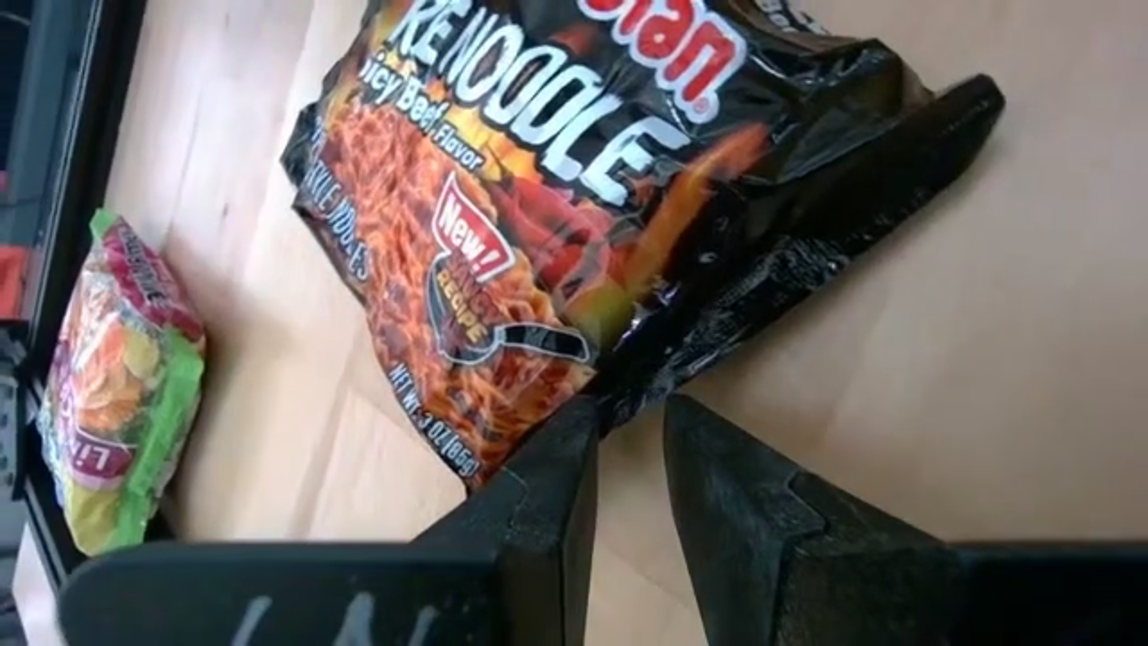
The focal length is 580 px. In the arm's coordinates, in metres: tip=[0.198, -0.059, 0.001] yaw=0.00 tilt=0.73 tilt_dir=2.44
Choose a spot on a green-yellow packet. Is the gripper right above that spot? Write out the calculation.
Green-yellow packet: pixel (115, 388)
Where the gripper would land: (632, 430)
Error right in the picture ≈ -0.229 m
Error up in the picture ≈ 0.008 m
Picture right, in the arm's axes = (cos(yaw), sin(yaw)) = (cos(0.00), sin(0.00)) = (1.000, 0.000)
Picture up, in the arm's axes = (-sin(yaw), cos(yaw)) = (0.000, 1.000)
Move = error right × picture right + error up × picture up = -0.229 × (1.000, 0.000) + 0.008 × (0.000, 1.000) = (-0.229, 0.008) m
Goal = tip + move = (0.198, -0.059) + (-0.229, 0.008) = (-0.031, -0.051) m
Distance to move = √((-0.229)² + 0.008²) = 0.229 m
Lined up (within 0.02 m)? 0.229 ≥ 0.02, so no
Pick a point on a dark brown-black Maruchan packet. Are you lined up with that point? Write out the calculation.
Dark brown-black Maruchan packet: pixel (521, 234)
Where the gripper would land: (632, 430)
Error right in the picture ≈ -0.014 m
Error up in the picture ≈ 0.036 m
Picture right, in the arm's axes = (cos(yaw), sin(yaw)) = (cos(0.00), sin(0.00)) = (1.000, 0.000)
Picture up, in the arm's axes = (-sin(yaw), cos(yaw)) = (0.000, 1.000)
Move = error right × picture right + error up × picture up = -0.014 × (1.000, 0.000) + 0.036 × (0.000, 1.000) = (-0.014, 0.036) m
Goal = tip + move = (0.198, -0.059) + (-0.014, 0.036) = (0.184, -0.023) m
Distance to move = √((-0.014)² + 0.036²) = 0.039 m
Lined up (within 0.02 m)? 0.039 ≥ 0.02, so no
